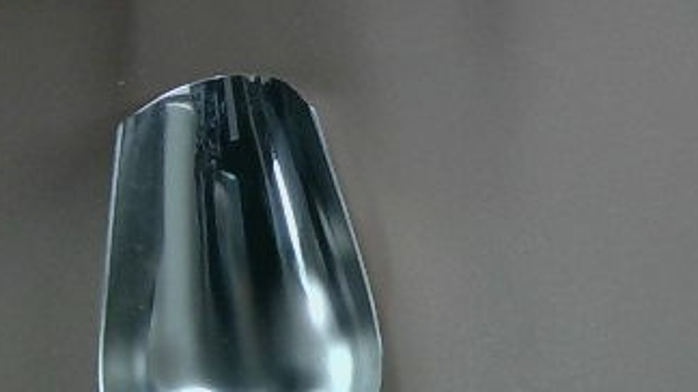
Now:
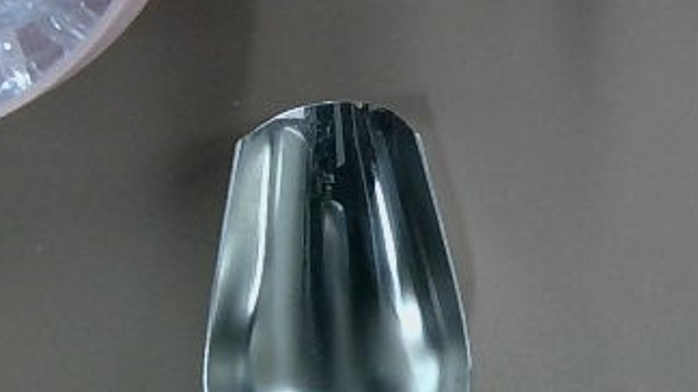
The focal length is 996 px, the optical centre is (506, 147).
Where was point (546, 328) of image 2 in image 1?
[471, 303]
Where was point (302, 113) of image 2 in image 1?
[191, 88]
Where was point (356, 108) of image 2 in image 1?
[248, 82]
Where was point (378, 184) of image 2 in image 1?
[275, 161]
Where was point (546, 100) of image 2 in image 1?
[455, 60]
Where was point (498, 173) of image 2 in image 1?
[409, 141]
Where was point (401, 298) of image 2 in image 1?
[308, 282]
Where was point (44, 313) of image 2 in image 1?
out of view
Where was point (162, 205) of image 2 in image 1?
[52, 196]
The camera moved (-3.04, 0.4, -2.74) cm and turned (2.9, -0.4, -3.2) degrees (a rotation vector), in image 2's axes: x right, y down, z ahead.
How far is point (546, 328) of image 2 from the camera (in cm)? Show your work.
In image 1: (471, 303)
Lens distortion: small
With the camera's turn undone = (471, 303) rotated by (-2.9, 0.4, 3.2) degrees = (468, 353)
Disparity in x = 468 - 546 = -78 px
Pixels from centre = 468 - 506 = -38 px
Depth = (focal length · move right - pixels from centre · move ahead) / disparity = (996 · (-3.04) - (-38) · (-2.74)) / (-78) = (-3027.84 - 104.12) / (-78) = -3131.96 / (-78) = 40.2 cm
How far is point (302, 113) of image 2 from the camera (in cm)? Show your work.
In image 1: (191, 88)
Lens distortion: small
With the camera's turn undone = (191, 88) rotated by (-2.9, 0.4, 3.2) degrees = (202, 121)
Disparity in x = 202 - 302 = -100 px
Pixels from centre = 202 - 506 = -304 px
Depth = (focal length · move right - pixels from centre · move ahead) / disparity = (996 · (-3.04) - (-304) · (-2.74)) / (-100) = (-3027.84 - 832.96) / (-100) = -3860.8 / (-100) = 38.6 cm
